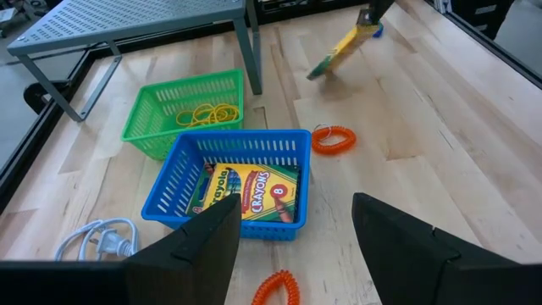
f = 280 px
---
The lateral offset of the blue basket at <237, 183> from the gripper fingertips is 50 mm left.
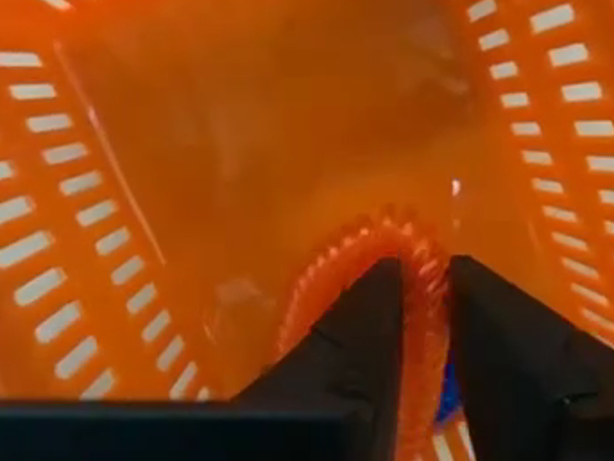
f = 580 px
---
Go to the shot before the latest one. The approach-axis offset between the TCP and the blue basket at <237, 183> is 175 mm.
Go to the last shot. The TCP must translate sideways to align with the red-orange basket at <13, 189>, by 74 mm left.
